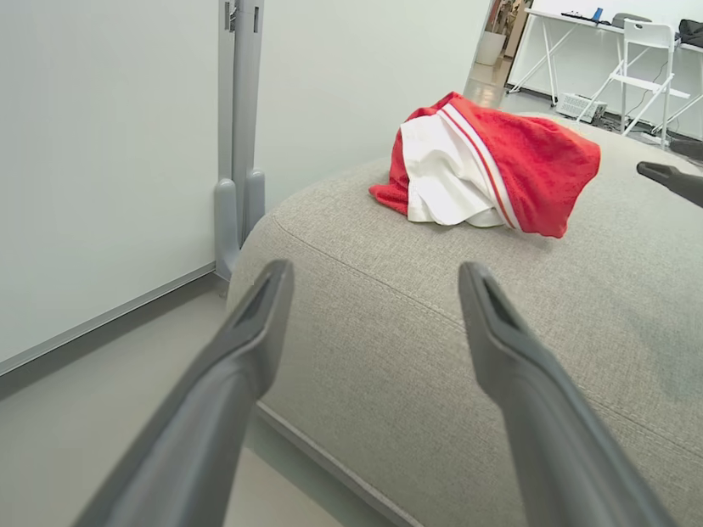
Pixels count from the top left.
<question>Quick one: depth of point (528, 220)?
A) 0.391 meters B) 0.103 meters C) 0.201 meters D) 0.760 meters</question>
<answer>A)</answer>
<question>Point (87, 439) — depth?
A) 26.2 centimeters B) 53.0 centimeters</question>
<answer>B)</answer>
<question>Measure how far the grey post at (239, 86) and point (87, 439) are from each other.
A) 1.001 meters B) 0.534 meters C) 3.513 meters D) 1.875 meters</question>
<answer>B)</answer>
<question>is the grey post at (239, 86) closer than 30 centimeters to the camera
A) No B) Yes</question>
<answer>A)</answer>
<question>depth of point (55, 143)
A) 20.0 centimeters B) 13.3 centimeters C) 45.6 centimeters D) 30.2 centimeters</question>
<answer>C)</answer>
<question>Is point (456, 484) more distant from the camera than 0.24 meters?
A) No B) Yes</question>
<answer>B)</answer>
